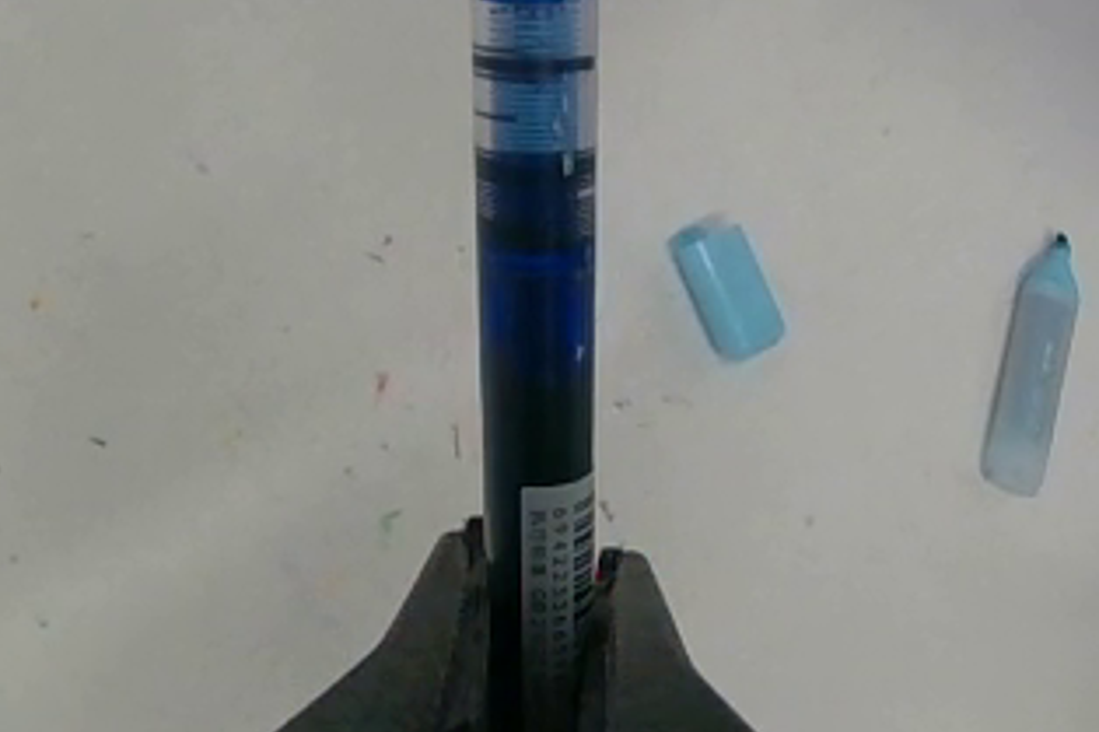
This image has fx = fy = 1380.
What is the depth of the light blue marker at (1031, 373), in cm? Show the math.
Real size ~ 10.1 cm
Opposite edges: (1008, 489), (1059, 234)
Size in the image = sqrt((1059 - 1008)**2 + (489 - 234)**2) = 260 px
Distance from the camera = focal length * real size / size in the image = 1380 * 10.1 / 260 = 53.6 cm
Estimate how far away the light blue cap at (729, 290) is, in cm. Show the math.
Real size ~ 4.6 cm
Opposite edges: (699, 221), (756, 353)
Size in the image = sqrt((756 - 699)**2 + (353 - 221)**2) = 144 px
Distance from the camera = focal length * real size / size in the image = 1380 * 4.6 / 144 = 44.1 cm
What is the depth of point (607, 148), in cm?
43.6
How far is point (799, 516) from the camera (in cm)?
45.0
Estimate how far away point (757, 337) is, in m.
0.437
